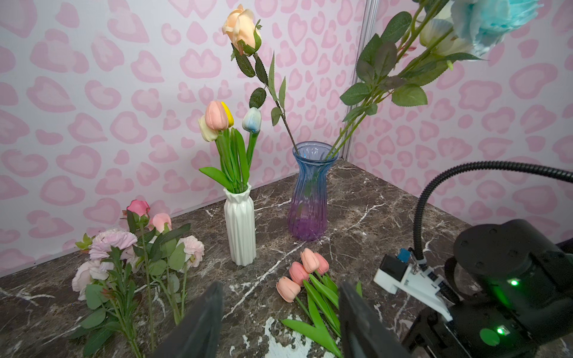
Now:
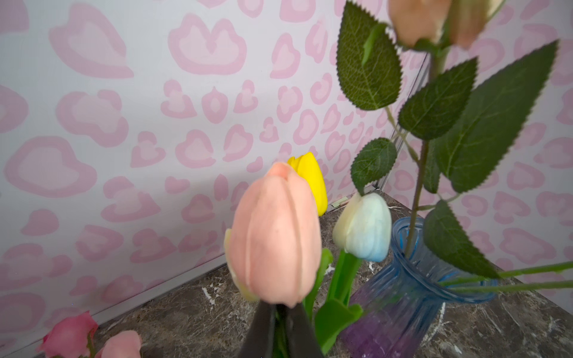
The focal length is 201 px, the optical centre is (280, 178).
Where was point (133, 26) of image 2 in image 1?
[164, 57]
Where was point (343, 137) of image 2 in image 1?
[300, 116]
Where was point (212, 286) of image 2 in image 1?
[212, 209]
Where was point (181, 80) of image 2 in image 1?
[186, 81]
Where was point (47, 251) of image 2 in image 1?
[123, 175]
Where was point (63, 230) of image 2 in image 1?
[131, 163]
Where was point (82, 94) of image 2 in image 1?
[142, 91]
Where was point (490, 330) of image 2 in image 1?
[392, 226]
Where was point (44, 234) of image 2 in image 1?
[122, 164]
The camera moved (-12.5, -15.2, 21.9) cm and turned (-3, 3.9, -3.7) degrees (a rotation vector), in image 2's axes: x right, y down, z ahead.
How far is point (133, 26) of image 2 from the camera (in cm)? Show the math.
Match in image 1: (164, 57)
Lens distortion: small, but non-square pixels can throw off triangulation
Estimated depth ≈ 21.7 cm
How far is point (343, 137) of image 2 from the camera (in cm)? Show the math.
Match in image 1: (300, 116)
Lens distortion: small
With the camera's turn undone = (300, 116) rotated by (3, -3.9, 3.7) degrees = (291, 106)
Parallax in x = 291 - 343 = -52 px
Pixels from centre = 291 - 280 = 11 px
Depth = (focal length · move right - pixels from centre · move ahead) / parallax = (201 · (-12.5) - 11 · 21.9) / (-52) = (-2512.5 - 240.9) / (-52) = -2753.4 / (-52) = 53.0 cm
